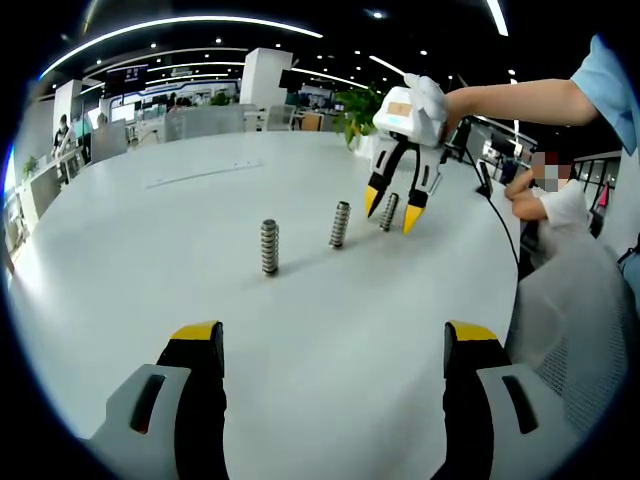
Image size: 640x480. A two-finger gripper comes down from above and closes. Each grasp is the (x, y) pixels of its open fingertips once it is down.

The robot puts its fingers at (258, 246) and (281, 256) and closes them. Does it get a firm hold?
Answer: Yes

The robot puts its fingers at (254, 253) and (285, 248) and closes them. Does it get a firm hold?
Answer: Yes

